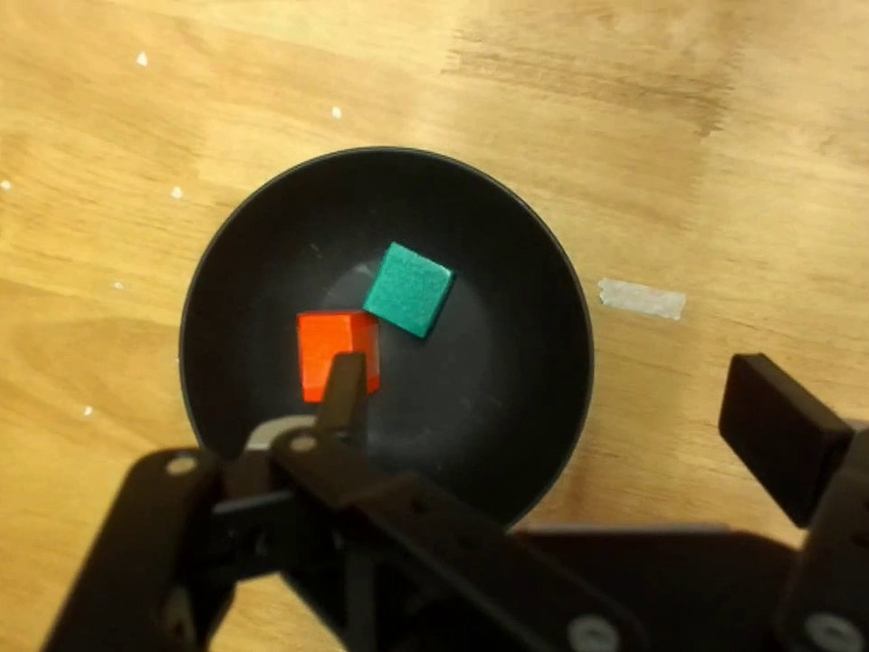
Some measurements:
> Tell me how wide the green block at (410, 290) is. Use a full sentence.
The green block at (410, 290) measures 0.035 m across.
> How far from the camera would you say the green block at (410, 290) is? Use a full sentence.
Measured from the camera, the green block at (410, 290) is 0.319 m away.
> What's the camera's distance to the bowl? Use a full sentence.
The range from the camera to the bowl is 0.328 m.
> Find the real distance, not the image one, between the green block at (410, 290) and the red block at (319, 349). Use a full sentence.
A string stretched from the green block at (410, 290) to the red block at (319, 349) would measure 0.052 m.
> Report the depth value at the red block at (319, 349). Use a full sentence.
The red block at (319, 349) has a depth from the camera of 0.305 m.
